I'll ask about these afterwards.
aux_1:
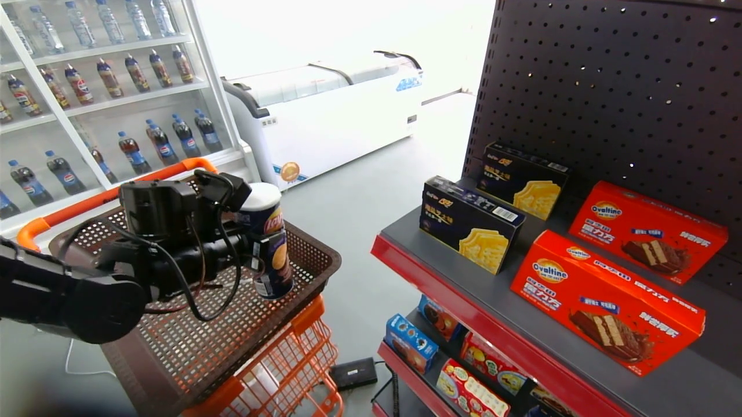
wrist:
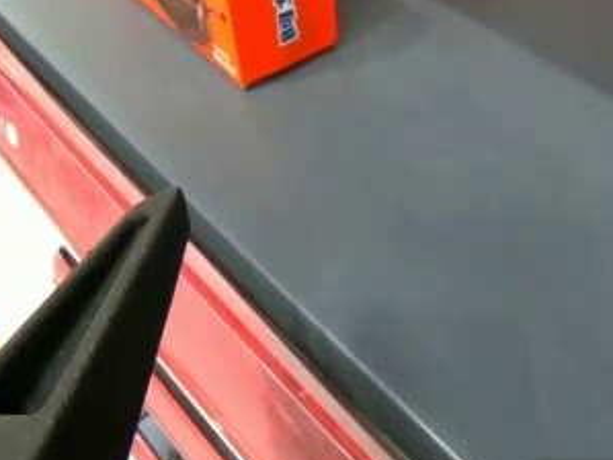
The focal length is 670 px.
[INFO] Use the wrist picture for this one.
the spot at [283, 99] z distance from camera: 23.6 centimetres
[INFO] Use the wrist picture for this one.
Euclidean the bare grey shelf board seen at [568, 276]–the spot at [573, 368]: 2.9 centimetres
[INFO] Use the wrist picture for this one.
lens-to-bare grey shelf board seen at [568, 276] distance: 17.6 centimetres
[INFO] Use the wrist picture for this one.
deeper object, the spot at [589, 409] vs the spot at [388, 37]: the spot at [388, 37]
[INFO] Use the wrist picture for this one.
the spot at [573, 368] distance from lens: 15.9 centimetres
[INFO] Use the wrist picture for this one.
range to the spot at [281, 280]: 18.6 centimetres
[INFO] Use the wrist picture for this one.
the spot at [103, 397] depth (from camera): 8.9 centimetres
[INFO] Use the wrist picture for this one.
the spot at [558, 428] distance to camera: 14.9 centimetres
